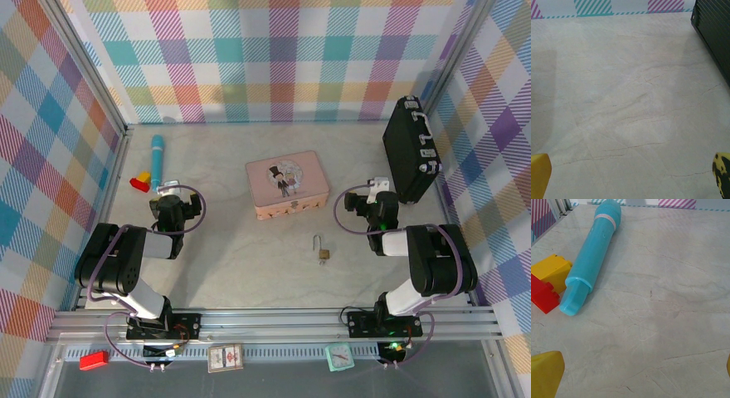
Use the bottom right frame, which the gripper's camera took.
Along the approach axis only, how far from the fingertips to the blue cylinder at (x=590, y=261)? 13.4 cm
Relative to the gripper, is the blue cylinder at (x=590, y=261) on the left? yes
